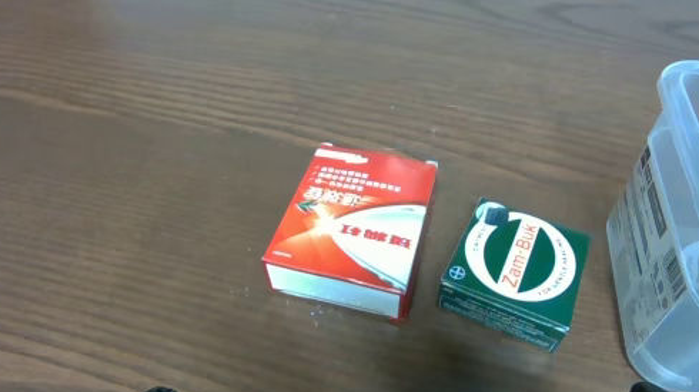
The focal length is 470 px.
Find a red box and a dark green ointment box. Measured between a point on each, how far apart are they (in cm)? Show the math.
Red box: at (340, 257), depth ≈ 22.3 cm
Dark green ointment box: at (514, 268), depth ≈ 22.7 cm
Gap across the image ≈ 8.5 cm
Depth gap = 22.7 - 22.3 = 0.4 cm
Total distance = √(gap across the image² + depth gap²) = √(8.5² + 0.4²) = 8.5 cm
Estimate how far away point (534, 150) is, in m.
0.322
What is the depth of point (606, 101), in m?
0.361
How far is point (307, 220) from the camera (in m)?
0.235
